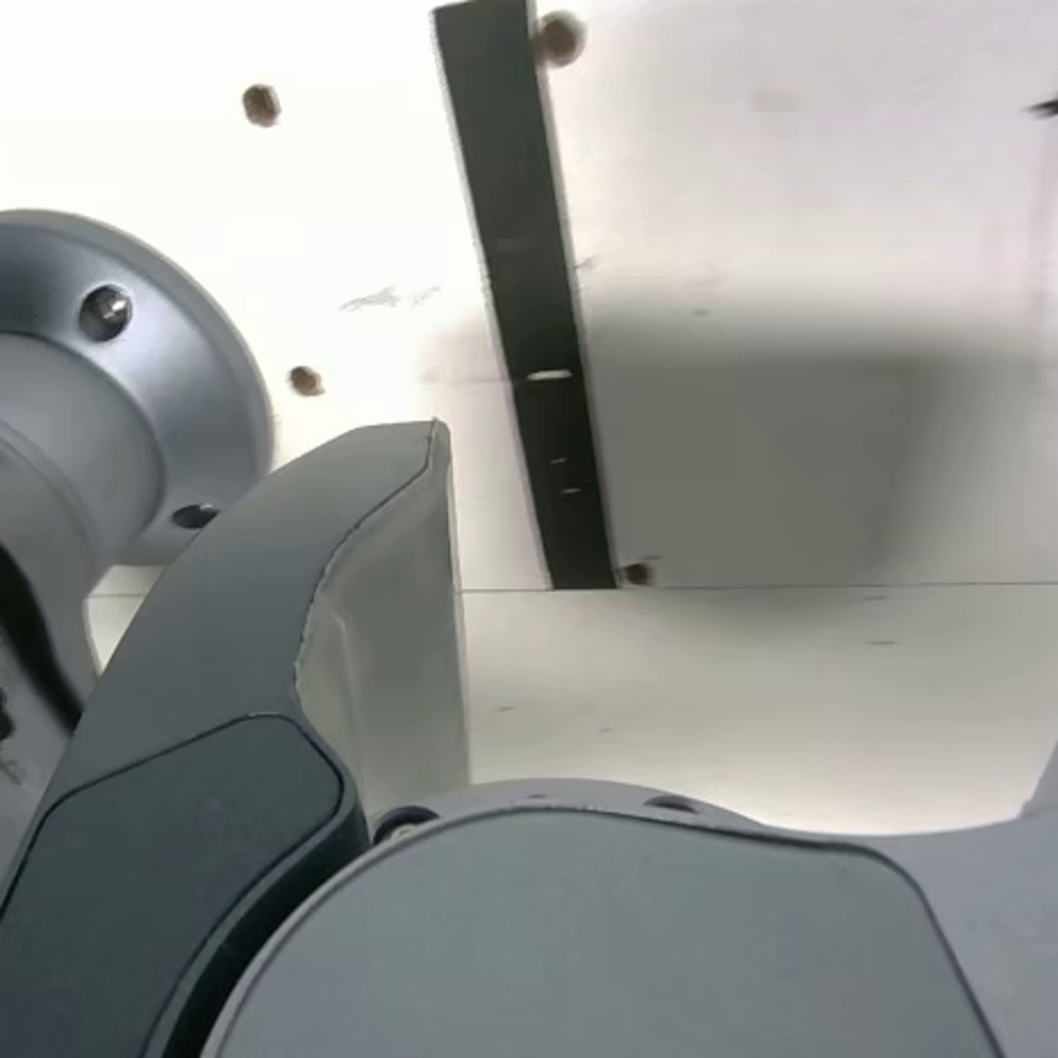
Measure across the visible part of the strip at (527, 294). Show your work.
Actual size ≈ 1.9 cm
Opposite edges: (491, 300), (574, 287)
Size in pixels = √((574 − 491)² + (300 − 287)²) = 84 px
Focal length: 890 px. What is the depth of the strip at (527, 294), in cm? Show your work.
Depth = focal length × actual size / size in pixels = 890 × 1.9 / 84 = 20.1 cm
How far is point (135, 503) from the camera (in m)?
0.220
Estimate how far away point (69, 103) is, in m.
0.197
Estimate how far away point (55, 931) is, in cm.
6.2
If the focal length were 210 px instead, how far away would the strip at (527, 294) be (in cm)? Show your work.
Depth = focal length × actual size / size in pixels = 210 × 1.9 / 84 = 4.8 cm
